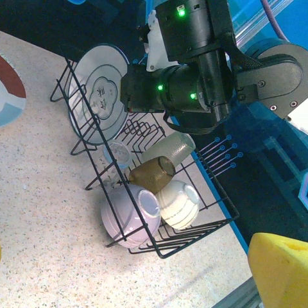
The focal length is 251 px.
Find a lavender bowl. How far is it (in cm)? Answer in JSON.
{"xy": [129, 219], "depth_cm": 40.5}
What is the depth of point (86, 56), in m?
0.486
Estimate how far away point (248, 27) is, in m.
0.839
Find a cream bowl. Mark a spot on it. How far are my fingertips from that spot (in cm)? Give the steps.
Where the fingertips would meet: at (122, 245), depth ≈ 9.3 cm
Cream bowl: at (177, 204), depth ≈ 52.3 cm
Ahead = object depth - fingertip depth = 52.3 - 9.3 = 43.0 cm
Right of the fingertips ≈ 12.1 cm
Down from the fingertips ≈ 7.2 cm
Straight-line distance = sqrt(ahead^2 + right^2 + down^2) = sqrt(43.0^2 + 12.1^2 + 7.2^2) = 45.2 cm
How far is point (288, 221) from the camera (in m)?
0.734
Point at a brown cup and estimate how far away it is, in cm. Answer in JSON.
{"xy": [151, 175], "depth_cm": 50.6}
